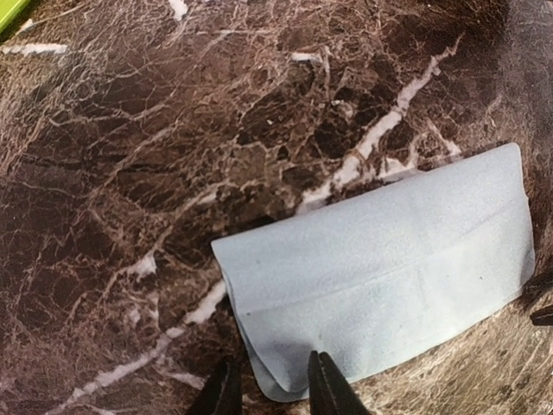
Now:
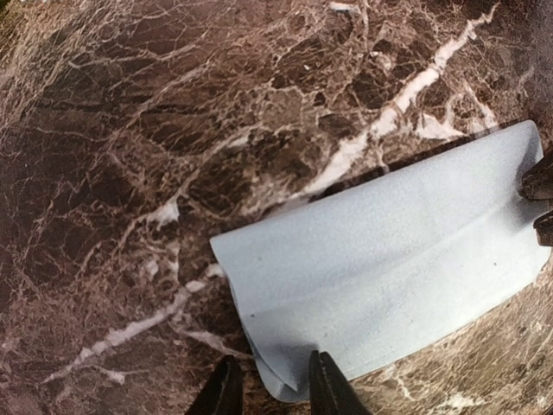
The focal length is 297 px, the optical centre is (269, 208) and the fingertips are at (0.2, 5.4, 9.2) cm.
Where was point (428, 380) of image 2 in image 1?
[407, 409]
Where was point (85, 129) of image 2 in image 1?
[67, 186]
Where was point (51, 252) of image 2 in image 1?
[41, 300]
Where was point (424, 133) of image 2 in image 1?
[387, 177]
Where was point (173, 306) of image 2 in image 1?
[155, 350]
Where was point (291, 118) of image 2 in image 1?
[256, 173]
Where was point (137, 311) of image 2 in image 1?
[123, 355]
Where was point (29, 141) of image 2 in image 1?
[16, 195]
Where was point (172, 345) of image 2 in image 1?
[157, 386]
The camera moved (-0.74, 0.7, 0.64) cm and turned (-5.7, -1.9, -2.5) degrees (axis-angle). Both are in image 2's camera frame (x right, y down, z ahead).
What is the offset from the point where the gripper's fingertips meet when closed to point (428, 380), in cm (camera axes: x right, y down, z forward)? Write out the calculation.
Same point in image 1: (407, 409)
Lens distortion: too large to triangulate
Depth by eye ≈ 9.7 cm
Right of the camera ≈ 6.6 cm
Down from the camera ≈ 7.1 cm
From the fingertips = (right, down, depth) − fingertips = (6.6, 7.1, 9.7) − (0.2, 5.4, 9.2) = (6.4, 1.7, 0.5) cm
Between the fingers? no
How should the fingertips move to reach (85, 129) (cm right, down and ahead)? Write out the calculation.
Same point in image 1: (67, 186)
Lens distortion: too large to triangulate
Depth by eye ≈ 8.9 cm
Right of the camera ≈ -6.5 cm
Down from the camera ≈ -2.8 cm
From the fingertips = (right, down, depth) − fingertips = (-6.5, -2.8, 8.9) − (0.2, 5.4, 9.2) = (-6.7, -8.2, -0.3) cm
Between the fingers? no
